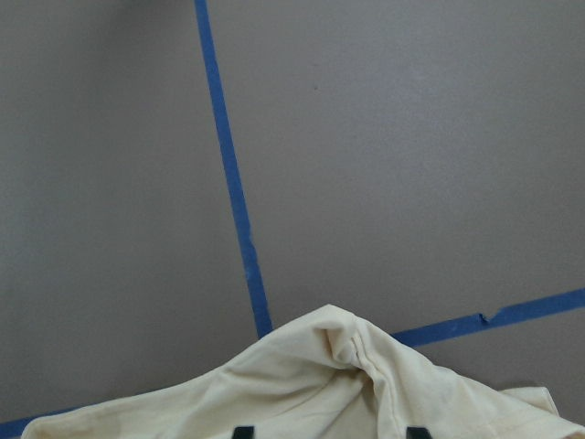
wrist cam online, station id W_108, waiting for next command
Input: What is the depth value of the spot seen at (319,383) (cm)?
Output: 23.4 cm.
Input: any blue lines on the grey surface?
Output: yes, blue lines
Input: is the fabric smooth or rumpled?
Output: rumpled, with raised folds
Input: Distance of point (473,113) from the lens (cm)?
Output: 28.6 cm.
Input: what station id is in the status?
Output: W_108
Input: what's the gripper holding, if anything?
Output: can't tell, only dark tips show at the bottom edge over cream cloth
